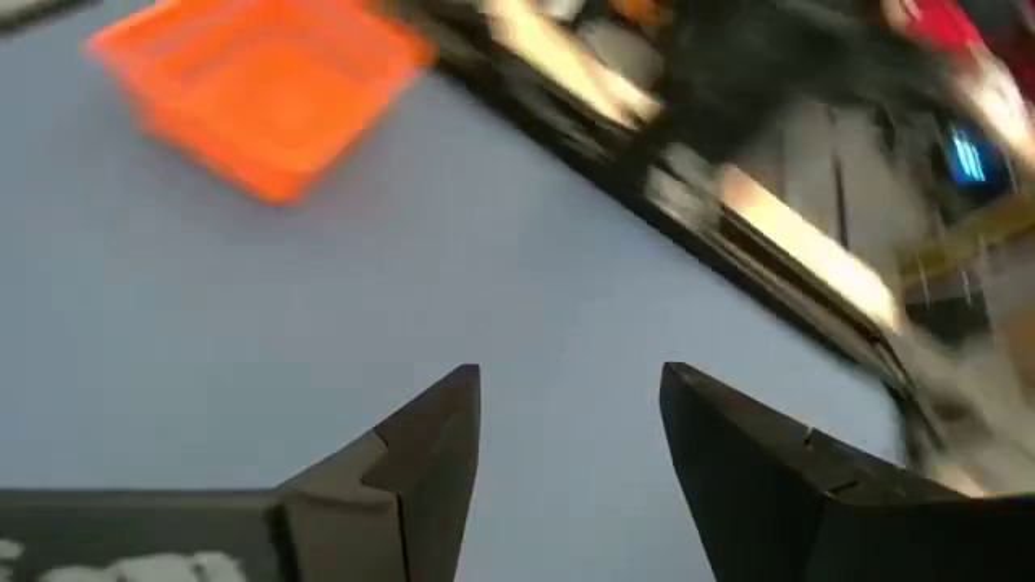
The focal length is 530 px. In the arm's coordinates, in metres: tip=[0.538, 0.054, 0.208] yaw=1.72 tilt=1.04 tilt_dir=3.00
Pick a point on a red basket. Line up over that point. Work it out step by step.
Red basket: pixel (261, 81)
Where the gripper would land: (364, 545)
Offset right in the picture ~ -0.126 m
Offset up in the picture ~ 0.286 m
Picture right, in the arm's axes = (cos(yaw), sin(yaw)) = (cos(1.72), sin(1.72)) = (-0.149, 0.989)
Picture up, in the arm's axes = (-sin(yaw), cos(yaw)) = (-0.989, -0.149)
Move = offset right * picture right + offset up * picture up = -0.126 * (-0.149, 0.989) + 0.286 * (-0.989, -0.149) = (-0.264, -0.167) m
Goal = tip + move = (0.538, 0.054) + (-0.264, -0.167) = (0.274, -0.113) m
Distance to move = sqrt((-0.264)**2 + (-0.167)**2) = 0.312 m
Lined up to begin with (within 0.02 m)? 0.312 >= 0.02, so no
